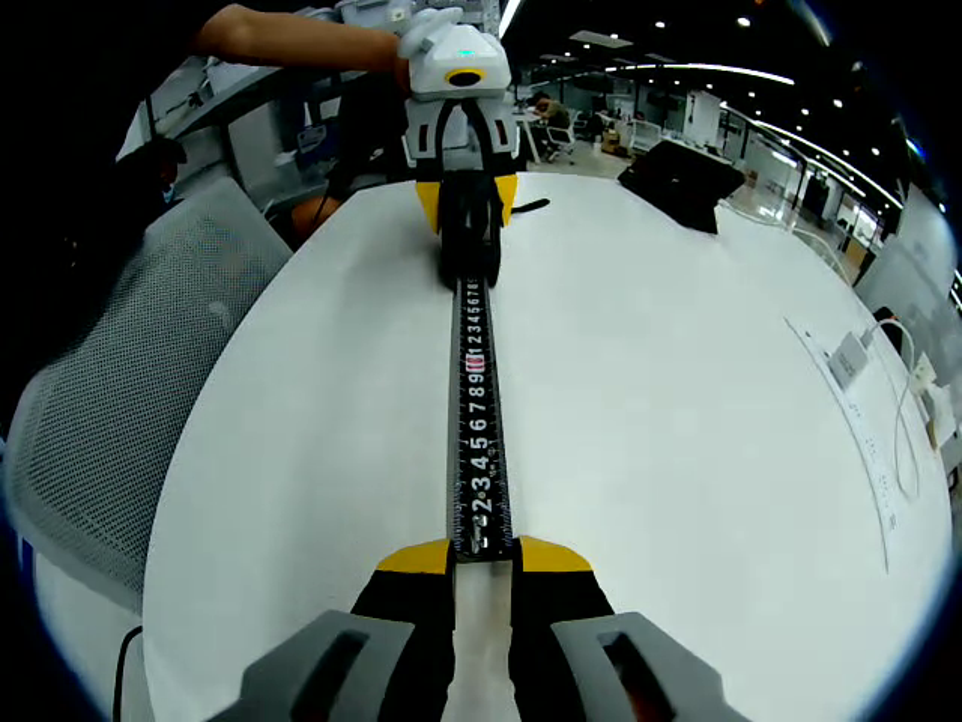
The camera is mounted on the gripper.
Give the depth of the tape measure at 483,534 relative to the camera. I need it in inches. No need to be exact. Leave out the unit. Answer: 5
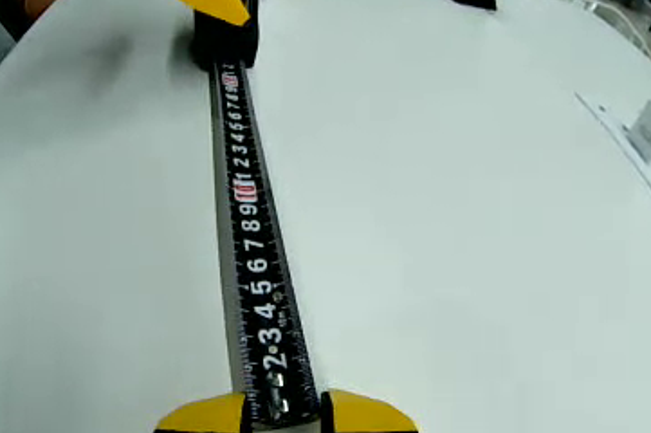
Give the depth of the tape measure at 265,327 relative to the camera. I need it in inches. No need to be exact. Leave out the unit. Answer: 5
